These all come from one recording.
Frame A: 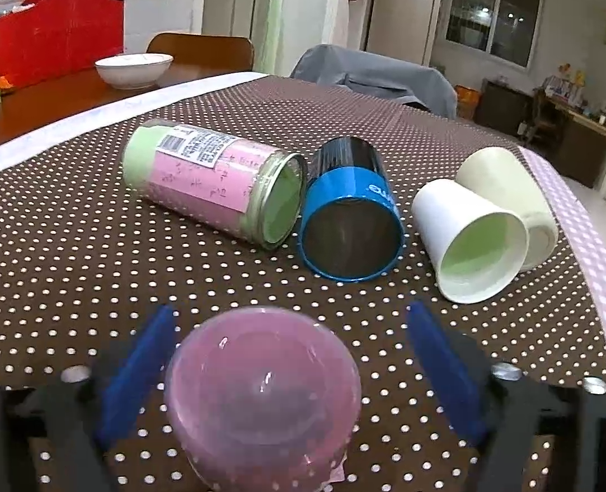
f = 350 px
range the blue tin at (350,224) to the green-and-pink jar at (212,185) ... 90 millimeters
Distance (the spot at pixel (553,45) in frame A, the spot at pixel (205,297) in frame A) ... 5408 millimeters
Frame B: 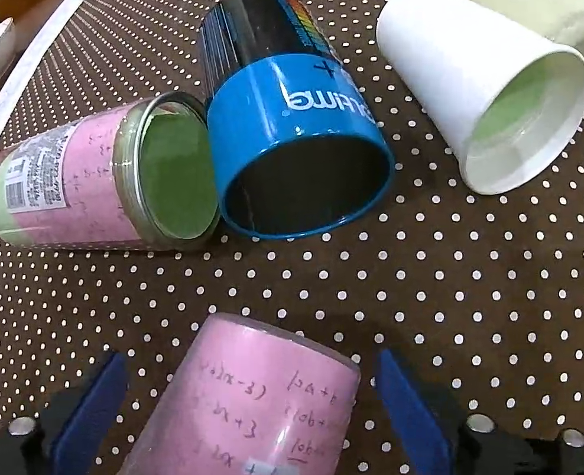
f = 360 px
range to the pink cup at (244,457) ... 81 millimeters
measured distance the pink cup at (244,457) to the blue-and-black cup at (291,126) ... 94 millimeters
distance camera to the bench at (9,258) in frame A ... 182 millimeters
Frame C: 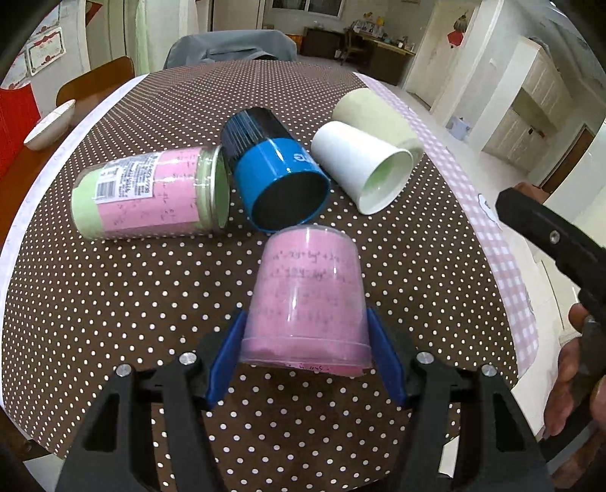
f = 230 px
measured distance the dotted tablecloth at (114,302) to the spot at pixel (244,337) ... 132 millimeters
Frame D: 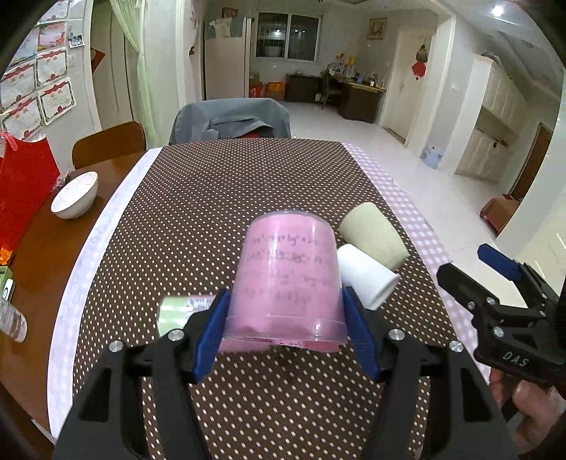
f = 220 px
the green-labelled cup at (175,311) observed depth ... 199 millimeters
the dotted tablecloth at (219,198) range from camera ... 432 millimeters
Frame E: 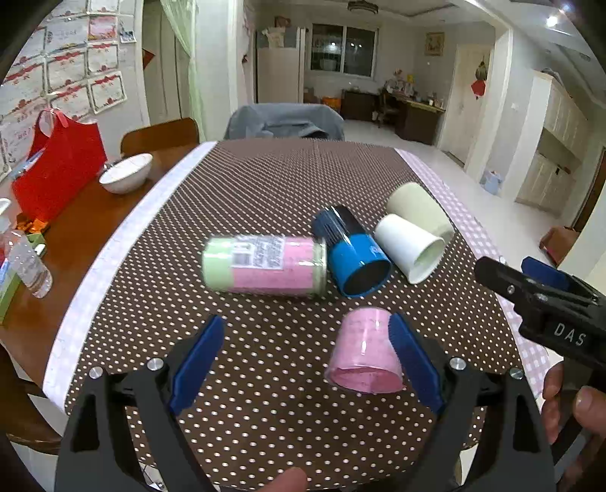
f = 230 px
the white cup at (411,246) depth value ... 269 millimeters
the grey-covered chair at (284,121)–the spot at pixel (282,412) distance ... 998 millimeters
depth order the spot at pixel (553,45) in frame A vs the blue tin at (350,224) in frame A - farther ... the spot at pixel (553,45) in frame A
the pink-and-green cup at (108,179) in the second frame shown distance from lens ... 122 millimeters
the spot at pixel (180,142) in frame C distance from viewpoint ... 241 millimeters
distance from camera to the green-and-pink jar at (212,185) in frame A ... 212 millimeters
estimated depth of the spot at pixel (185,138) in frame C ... 246 millimeters
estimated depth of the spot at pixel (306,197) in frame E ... 438 millimeters
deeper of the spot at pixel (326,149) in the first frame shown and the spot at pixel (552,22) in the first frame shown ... the spot at pixel (552,22) in the first frame shown
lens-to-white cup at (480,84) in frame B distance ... 102 millimeters
